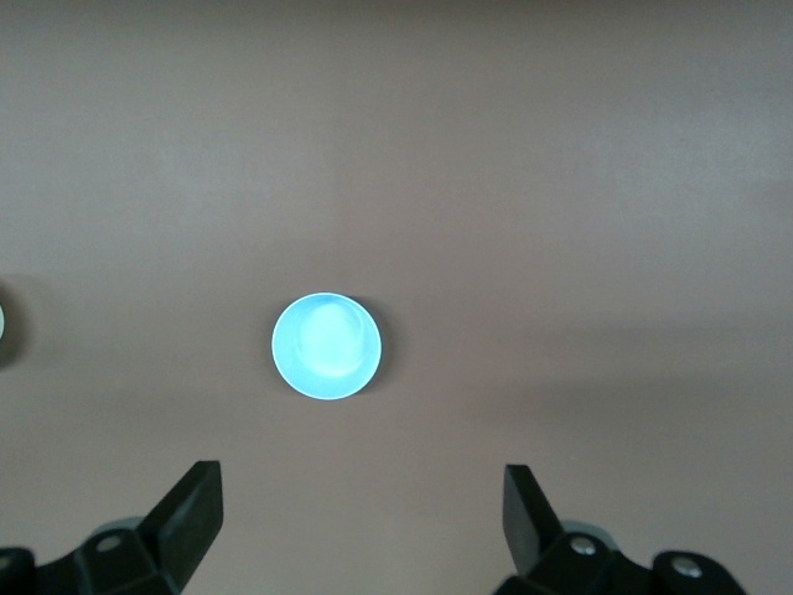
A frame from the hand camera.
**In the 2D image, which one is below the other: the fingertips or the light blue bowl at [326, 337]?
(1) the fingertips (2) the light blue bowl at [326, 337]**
(1)

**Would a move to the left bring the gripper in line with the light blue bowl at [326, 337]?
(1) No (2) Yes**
(2)

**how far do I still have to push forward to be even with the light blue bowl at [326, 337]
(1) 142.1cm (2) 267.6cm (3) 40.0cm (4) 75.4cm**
(3)

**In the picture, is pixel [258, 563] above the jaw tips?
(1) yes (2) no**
(2)

